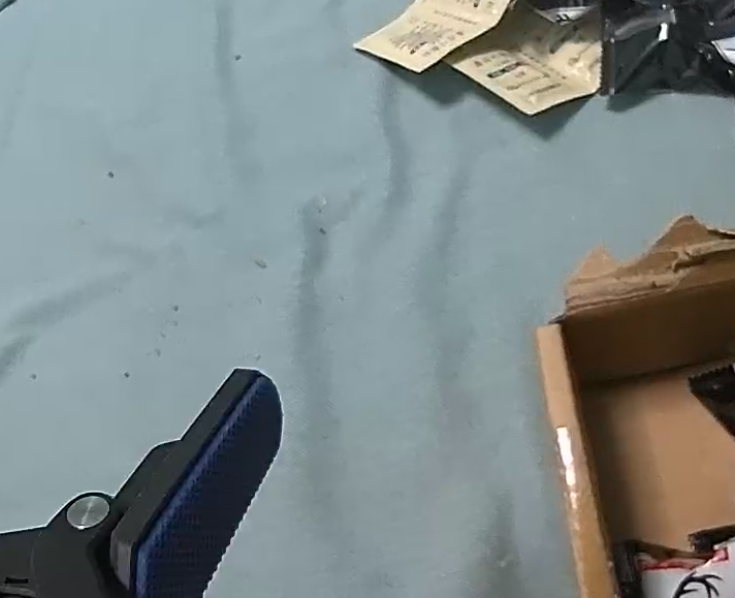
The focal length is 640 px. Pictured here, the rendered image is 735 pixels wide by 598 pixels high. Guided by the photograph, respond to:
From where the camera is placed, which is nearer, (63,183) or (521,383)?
(521,383)

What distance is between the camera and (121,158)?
0.376 metres

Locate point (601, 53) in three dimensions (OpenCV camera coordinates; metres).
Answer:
(0.109, -0.116, 0.272)

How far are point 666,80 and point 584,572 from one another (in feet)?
0.735

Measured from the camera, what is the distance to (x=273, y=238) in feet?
1.002

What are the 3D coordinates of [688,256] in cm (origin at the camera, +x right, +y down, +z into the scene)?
(8.4, -1.0, 15.3)

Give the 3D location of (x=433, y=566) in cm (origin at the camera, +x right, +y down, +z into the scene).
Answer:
(1.9, 9.9, 22.1)

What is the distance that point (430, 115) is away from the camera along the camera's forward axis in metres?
0.305

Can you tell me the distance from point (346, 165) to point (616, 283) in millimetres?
177

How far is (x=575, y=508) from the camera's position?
15.9cm

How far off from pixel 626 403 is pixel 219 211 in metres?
0.218

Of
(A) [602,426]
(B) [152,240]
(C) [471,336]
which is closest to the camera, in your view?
(A) [602,426]

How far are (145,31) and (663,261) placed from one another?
0.422m

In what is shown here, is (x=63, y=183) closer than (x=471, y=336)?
No

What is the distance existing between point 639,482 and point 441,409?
0.079 meters

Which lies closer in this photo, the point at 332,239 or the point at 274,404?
the point at 274,404

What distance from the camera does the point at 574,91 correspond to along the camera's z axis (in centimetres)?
27.6

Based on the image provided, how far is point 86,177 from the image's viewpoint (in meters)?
0.381

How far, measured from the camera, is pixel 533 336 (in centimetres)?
24.1

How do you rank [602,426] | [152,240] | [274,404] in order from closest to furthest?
[274,404], [602,426], [152,240]

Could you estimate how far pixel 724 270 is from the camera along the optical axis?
15.2 centimetres

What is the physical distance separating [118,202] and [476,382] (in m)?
0.239

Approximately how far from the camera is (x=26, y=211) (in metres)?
0.393
